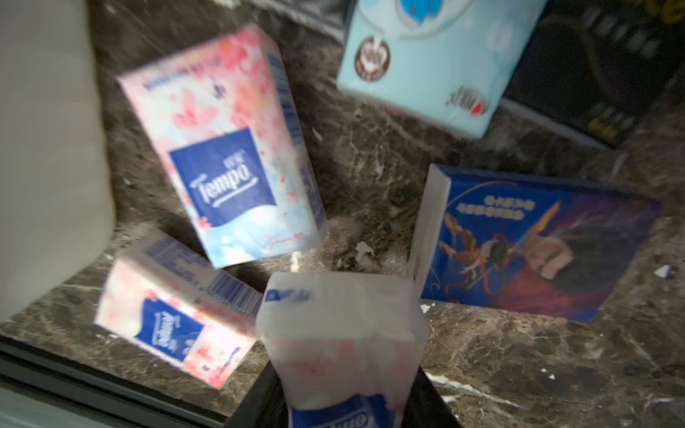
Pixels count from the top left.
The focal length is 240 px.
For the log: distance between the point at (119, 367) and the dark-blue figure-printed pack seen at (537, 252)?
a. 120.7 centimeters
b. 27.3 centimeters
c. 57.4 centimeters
b.
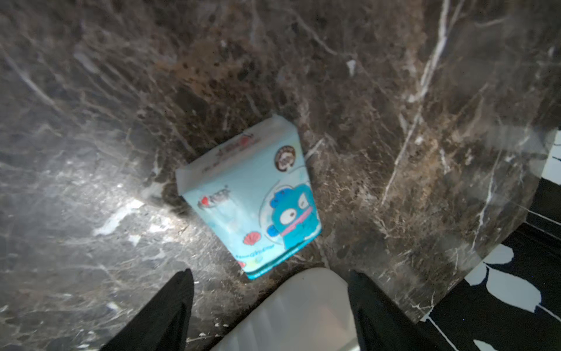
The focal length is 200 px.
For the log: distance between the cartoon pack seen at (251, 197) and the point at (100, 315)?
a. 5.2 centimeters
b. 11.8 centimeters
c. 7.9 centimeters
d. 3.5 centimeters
b.
